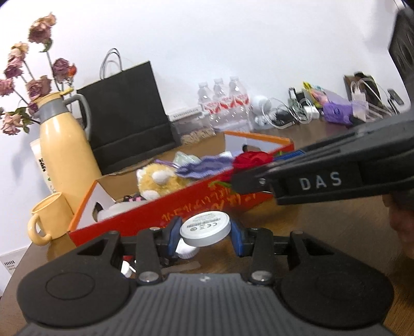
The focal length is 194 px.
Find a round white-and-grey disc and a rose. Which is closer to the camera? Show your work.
Round white-and-grey disc: pixel (205, 227), depth ≈ 12.6 cm
Rose: pixel (249, 159), depth ≈ 15.9 cm
Compare the depths: 12.6 < 15.9
Answer: round white-and-grey disc
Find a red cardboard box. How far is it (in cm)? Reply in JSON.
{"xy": [181, 209], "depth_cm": 21.8}
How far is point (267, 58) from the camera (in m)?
0.698
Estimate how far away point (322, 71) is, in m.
0.794
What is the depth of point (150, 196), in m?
0.254
